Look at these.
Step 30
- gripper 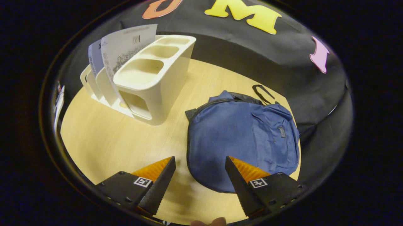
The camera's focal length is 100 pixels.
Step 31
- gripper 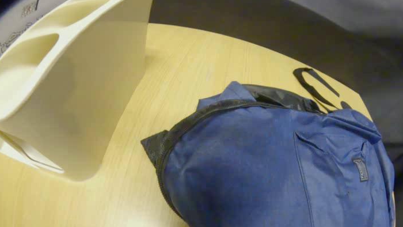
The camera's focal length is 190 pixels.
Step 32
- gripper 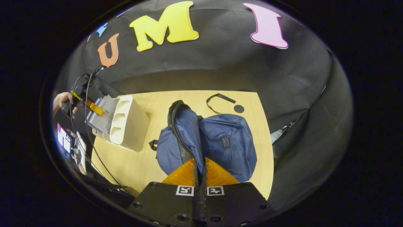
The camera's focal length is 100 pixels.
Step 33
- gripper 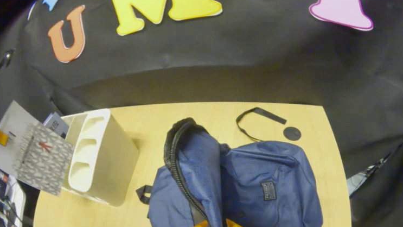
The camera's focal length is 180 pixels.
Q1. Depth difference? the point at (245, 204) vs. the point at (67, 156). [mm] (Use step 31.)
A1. 36

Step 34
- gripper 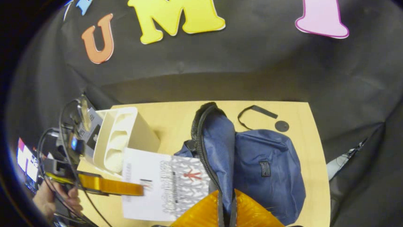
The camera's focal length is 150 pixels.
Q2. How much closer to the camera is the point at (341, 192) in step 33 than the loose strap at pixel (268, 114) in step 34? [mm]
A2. 265

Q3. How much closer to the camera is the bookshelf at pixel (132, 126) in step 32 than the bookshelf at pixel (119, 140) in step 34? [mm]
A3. 82

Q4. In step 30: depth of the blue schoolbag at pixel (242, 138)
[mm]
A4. 228

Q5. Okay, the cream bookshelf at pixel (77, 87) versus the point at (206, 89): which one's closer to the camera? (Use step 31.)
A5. cream bookshelf at pixel (77, 87)

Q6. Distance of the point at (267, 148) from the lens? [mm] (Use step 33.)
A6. 380

